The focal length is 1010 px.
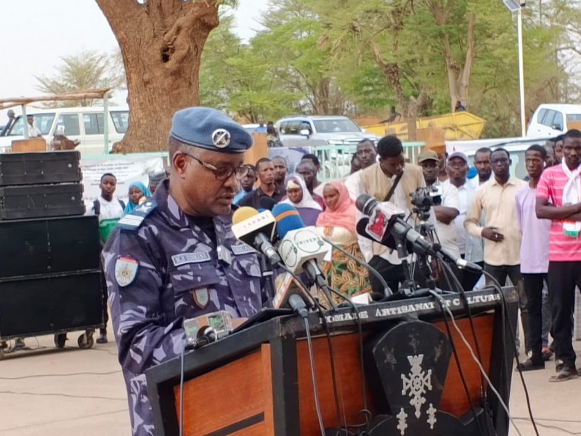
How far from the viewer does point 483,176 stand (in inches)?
386

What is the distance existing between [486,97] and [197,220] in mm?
46257

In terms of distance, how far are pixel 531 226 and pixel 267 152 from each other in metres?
6.40

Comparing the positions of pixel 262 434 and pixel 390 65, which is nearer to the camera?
pixel 262 434

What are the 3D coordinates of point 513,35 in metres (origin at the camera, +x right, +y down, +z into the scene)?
(8.81, -7.18, 39.73)

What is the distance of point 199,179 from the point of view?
2.99m

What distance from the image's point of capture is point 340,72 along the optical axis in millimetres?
45689

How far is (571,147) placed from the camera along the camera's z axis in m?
7.71

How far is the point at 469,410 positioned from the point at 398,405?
1.04 feet

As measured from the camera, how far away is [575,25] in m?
46.7

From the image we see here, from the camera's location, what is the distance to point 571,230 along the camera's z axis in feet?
25.3

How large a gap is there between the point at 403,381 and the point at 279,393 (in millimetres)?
360

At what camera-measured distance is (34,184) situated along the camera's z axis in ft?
34.6

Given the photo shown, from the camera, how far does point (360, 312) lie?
249 cm

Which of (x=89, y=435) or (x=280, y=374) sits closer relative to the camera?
(x=280, y=374)

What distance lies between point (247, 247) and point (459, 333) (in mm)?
810

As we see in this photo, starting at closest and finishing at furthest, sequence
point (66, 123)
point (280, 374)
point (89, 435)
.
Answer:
point (280, 374) < point (89, 435) < point (66, 123)

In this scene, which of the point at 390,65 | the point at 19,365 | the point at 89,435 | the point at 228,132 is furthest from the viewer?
the point at 390,65

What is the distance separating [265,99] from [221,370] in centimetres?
4942

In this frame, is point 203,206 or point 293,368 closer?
point 293,368

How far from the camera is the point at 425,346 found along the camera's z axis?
8.35ft

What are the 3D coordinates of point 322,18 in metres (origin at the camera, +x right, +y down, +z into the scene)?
(1.39, -8.75, 44.16)

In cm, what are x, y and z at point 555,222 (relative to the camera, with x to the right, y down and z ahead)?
(207, 4, 785)
